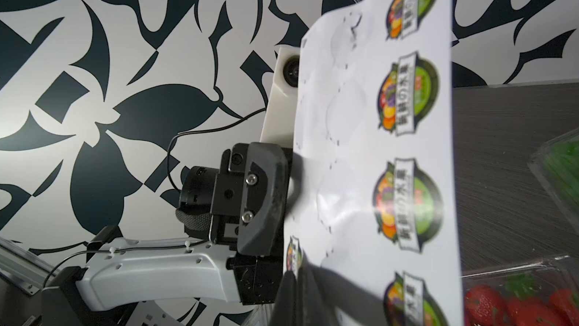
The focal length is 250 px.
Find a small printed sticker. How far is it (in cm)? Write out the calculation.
Pixel: (407, 204)
Opposite edges: (383, 235), (428, 176)
Size in pixels = sqrt((428 - 383)^2 + (235 - 176)^2) = 74 px
True size: about 2.1 cm
Distance from the camera = focal length * true size / size in pixels = 250 * 2.1 / 74 = 7.1 cm
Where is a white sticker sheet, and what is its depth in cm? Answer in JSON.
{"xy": [371, 212], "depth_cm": 7.6}
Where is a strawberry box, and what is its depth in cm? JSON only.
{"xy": [539, 311], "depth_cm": 24.7}
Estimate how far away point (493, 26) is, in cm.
49.9
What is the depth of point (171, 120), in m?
0.610
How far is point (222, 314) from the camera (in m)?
0.715
